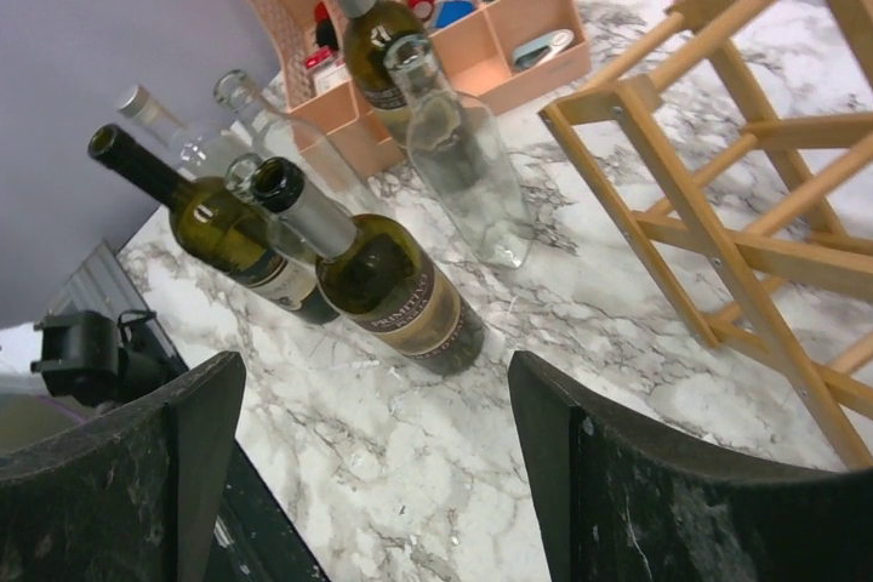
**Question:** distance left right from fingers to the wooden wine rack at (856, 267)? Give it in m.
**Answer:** 0.193 meters to the right

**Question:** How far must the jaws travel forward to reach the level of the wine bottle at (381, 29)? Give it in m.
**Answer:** approximately 0.338 meters

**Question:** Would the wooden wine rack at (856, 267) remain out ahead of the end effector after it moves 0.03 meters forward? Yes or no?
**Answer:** yes

